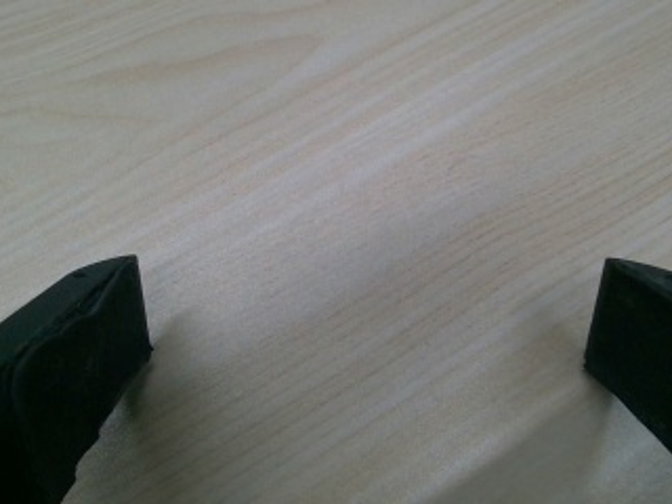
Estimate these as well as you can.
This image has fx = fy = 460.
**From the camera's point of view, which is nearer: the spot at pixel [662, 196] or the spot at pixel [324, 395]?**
The spot at pixel [324, 395].

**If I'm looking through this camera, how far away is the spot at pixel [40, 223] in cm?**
11.0 cm.

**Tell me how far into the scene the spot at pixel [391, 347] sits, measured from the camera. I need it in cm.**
10.0 cm.

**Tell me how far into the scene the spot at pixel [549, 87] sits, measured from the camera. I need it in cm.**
13.3 cm.

